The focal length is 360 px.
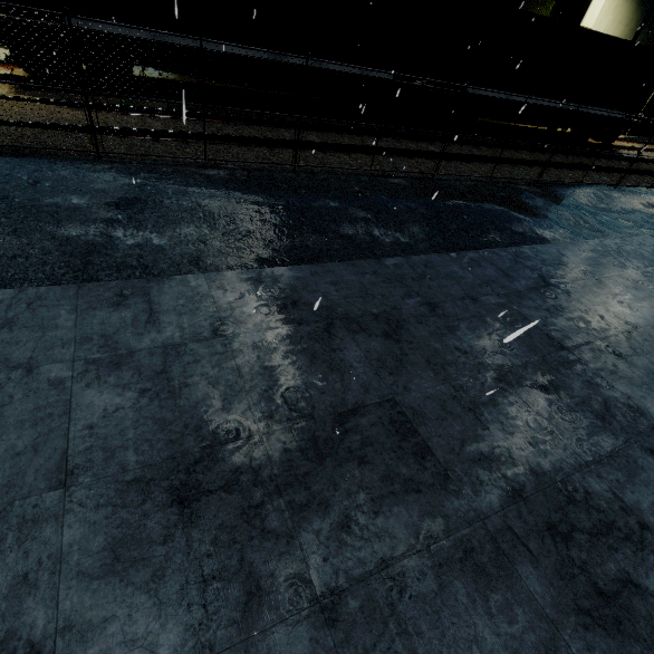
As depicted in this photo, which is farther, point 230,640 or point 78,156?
point 78,156

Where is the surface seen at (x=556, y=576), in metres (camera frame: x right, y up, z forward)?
(1.63, -1.78, 2.55)

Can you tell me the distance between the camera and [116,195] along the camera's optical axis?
624 cm

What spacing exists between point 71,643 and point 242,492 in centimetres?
116

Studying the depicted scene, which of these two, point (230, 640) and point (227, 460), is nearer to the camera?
point (230, 640)

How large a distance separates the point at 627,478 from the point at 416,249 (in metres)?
5.04

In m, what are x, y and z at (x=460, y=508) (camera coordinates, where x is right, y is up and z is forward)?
(1.05, -1.43, 2.80)

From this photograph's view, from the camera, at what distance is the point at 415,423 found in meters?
3.36

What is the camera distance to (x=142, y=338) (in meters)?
3.54

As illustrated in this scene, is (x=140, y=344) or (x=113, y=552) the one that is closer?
(x=113, y=552)

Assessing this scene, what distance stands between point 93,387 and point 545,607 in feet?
12.4

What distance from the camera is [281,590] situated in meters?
2.16

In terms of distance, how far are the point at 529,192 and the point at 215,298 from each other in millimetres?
10764

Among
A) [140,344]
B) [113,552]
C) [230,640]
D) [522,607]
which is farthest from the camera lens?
[140,344]

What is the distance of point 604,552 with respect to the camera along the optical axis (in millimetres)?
2747

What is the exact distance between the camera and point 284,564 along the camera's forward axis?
227cm

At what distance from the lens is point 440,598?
2.30 metres

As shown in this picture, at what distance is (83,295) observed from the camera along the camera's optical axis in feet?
12.7

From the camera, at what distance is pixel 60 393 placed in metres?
2.90

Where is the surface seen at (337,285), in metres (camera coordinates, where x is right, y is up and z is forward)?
(0.14, 0.57, 4.95)

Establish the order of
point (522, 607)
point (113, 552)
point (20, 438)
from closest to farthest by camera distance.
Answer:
point (113, 552) → point (522, 607) → point (20, 438)

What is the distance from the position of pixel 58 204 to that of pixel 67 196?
0.29 m

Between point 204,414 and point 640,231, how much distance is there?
13.6m
